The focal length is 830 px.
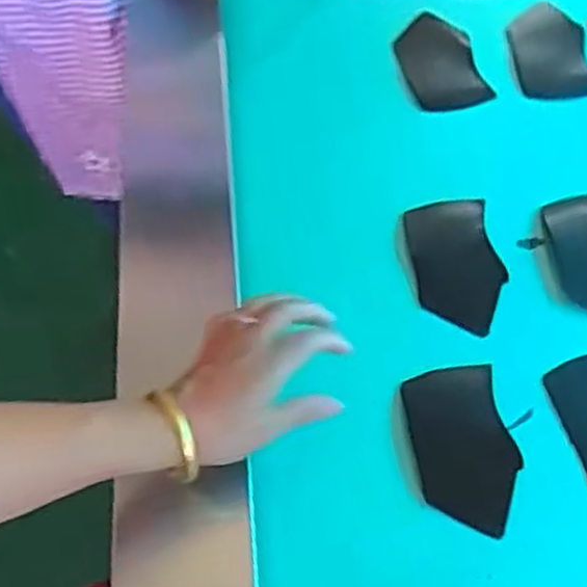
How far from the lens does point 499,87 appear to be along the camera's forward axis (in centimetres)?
81.1

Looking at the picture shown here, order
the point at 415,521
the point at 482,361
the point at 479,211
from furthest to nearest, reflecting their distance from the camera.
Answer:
the point at 479,211 > the point at 482,361 > the point at 415,521

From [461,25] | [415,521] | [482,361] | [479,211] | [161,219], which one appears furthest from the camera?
[161,219]

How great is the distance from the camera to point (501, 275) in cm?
67.2

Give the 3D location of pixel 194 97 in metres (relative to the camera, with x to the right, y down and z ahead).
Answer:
(-0.107, -0.215, 0.956)

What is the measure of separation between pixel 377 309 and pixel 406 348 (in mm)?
51

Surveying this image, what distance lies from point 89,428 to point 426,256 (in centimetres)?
33.3

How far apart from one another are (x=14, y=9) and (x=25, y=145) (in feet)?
2.624

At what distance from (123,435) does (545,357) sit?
33.0 cm

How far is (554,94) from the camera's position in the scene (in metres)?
0.801

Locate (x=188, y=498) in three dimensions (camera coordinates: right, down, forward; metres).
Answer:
(-0.077, 0.153, 0.615)

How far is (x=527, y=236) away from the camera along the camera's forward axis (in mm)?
703

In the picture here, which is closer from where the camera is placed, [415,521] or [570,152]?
[415,521]

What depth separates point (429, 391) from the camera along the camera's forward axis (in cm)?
62.5

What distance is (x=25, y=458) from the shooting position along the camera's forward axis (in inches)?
18.69

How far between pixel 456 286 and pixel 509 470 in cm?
17.2

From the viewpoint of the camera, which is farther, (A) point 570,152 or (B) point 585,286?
(A) point 570,152

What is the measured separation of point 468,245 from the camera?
2.278 ft

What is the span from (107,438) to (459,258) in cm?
33.6

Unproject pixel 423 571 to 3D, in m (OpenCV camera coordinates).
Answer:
(0.089, 0.191, 0.547)

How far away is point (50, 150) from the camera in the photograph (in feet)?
3.360

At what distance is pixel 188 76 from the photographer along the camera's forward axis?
93.6cm

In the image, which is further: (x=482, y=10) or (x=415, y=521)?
(x=482, y=10)
